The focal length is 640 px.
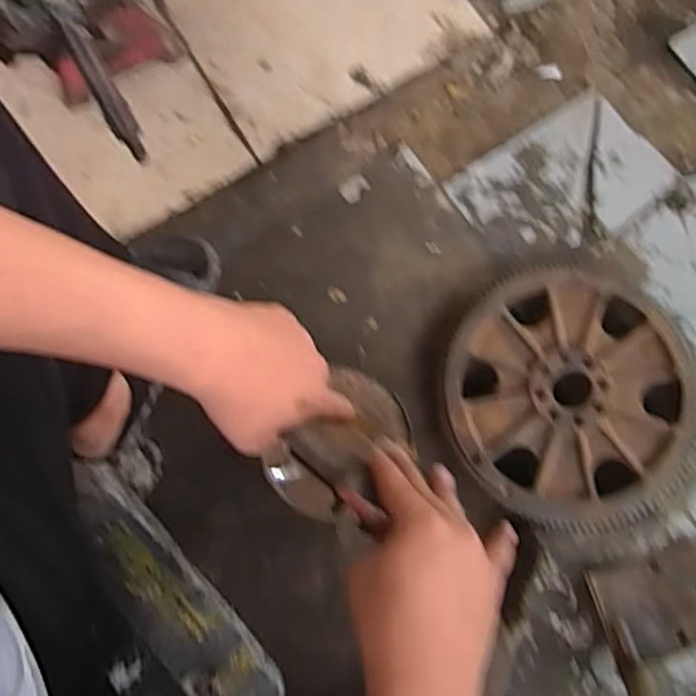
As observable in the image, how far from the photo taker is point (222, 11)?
97.7 centimetres

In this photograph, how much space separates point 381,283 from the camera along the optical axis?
83.9 cm

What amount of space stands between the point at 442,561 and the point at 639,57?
0.829 meters

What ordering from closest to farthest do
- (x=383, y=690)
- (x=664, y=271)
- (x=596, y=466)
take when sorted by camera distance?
(x=383, y=690) → (x=596, y=466) → (x=664, y=271)

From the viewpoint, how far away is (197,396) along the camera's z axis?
413 millimetres

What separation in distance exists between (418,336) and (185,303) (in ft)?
1.476

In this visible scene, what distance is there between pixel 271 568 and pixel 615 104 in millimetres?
779

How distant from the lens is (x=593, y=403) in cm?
72.8

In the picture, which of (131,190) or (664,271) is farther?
(131,190)

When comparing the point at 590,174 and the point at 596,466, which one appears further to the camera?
the point at 590,174

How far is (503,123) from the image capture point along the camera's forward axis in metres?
0.874

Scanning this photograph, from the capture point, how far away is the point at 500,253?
827mm

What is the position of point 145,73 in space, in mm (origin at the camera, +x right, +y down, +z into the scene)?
(-288, -397, 956)

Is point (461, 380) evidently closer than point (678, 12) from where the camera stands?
Yes

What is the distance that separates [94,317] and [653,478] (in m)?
0.610

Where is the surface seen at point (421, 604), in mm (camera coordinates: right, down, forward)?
(40, 134, 333)

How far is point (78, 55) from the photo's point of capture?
2.208 feet

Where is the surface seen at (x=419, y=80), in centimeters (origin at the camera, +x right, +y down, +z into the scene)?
(10.5, -38.4, 90.6)

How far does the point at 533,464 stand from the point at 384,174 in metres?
0.433

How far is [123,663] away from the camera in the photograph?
56.1cm

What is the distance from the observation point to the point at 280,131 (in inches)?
35.95

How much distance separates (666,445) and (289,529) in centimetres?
45.8

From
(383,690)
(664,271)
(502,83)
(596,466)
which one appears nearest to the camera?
(383,690)
